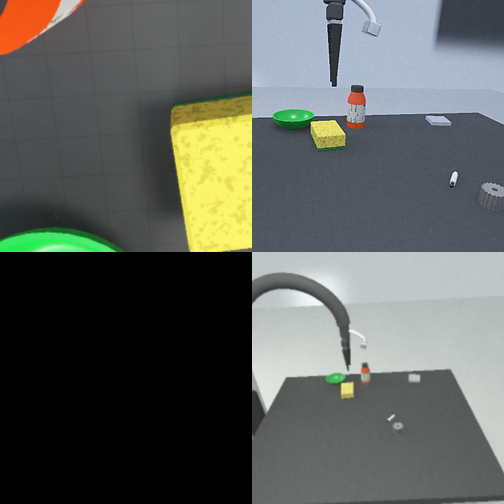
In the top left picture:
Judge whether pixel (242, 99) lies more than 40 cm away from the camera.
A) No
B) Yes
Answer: A
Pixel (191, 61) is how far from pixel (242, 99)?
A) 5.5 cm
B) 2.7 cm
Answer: B
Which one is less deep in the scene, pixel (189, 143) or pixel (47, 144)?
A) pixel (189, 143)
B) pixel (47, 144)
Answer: A
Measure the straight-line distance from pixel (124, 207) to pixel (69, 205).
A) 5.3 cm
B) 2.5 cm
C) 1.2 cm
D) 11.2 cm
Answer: B
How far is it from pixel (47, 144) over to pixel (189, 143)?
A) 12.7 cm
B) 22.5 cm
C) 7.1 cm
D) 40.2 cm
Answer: C
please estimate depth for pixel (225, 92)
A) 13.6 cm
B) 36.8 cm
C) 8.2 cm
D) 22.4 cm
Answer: D
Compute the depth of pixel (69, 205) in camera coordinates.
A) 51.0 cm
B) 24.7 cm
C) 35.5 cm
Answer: B
